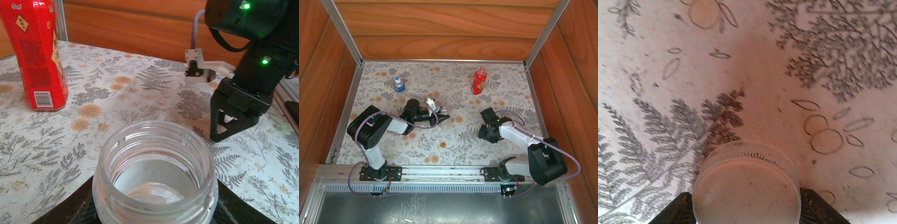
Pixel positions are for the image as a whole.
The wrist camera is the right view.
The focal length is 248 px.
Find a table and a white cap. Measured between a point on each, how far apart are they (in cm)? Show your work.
Table: at (842, 42), depth ≈ 7.7 cm
White cap: at (746, 197), depth ≈ 8.5 cm
Gap across the image ≈ 5.9 cm
Depth gap = 8.5 − 7.7 = 0.8 cm
Straight-line distance = √(gap across the image² + depth gap²) = √(5.9² + 0.8²) = 6.0 cm
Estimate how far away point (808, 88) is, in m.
0.083
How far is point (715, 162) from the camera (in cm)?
8.8
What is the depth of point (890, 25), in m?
0.074
